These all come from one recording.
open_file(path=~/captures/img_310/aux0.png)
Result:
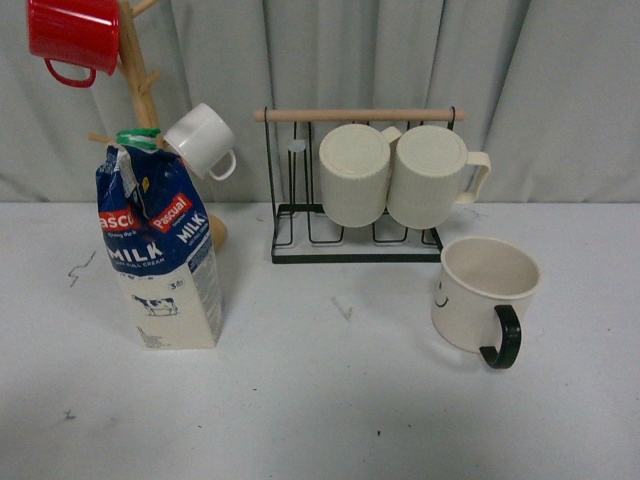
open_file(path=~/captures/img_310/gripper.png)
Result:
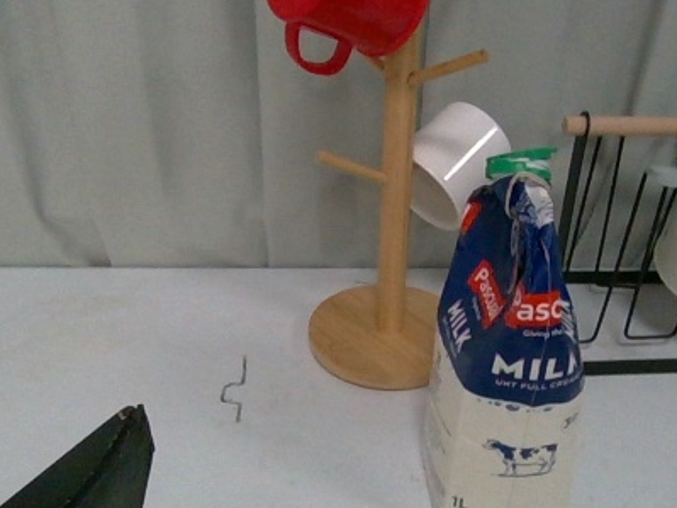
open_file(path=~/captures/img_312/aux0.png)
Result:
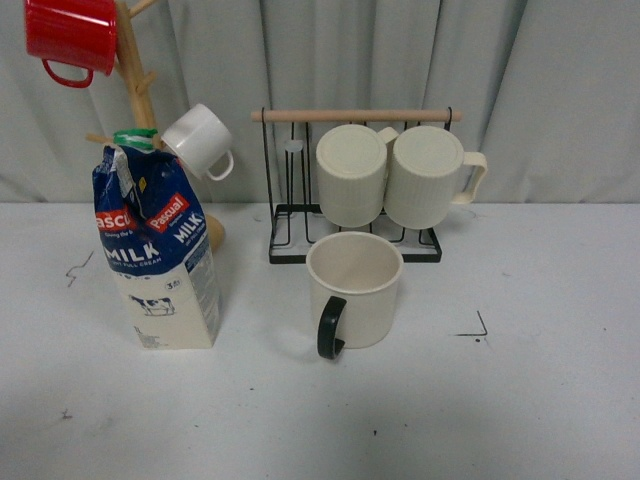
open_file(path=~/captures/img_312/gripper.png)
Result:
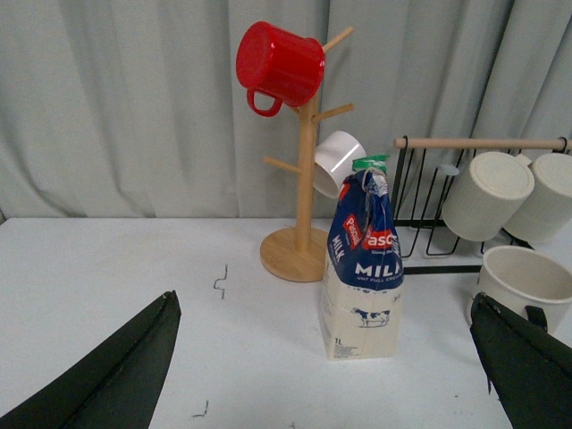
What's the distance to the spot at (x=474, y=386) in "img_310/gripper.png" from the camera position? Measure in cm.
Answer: around 32.7cm
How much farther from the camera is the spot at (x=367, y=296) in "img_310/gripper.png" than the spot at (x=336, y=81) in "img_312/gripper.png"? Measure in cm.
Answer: 9.3cm
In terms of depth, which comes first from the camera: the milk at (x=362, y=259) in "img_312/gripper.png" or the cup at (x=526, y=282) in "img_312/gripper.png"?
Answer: the milk
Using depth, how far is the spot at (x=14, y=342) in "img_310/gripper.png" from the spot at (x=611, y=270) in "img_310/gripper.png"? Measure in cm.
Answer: around 51.4cm
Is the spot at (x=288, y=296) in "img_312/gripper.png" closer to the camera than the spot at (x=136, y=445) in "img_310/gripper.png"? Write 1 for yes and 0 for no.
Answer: 0
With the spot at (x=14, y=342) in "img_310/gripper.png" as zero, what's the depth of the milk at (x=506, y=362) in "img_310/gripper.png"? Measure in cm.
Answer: around -22.3cm
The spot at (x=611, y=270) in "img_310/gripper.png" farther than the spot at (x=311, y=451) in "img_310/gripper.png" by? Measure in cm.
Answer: around 17.5cm
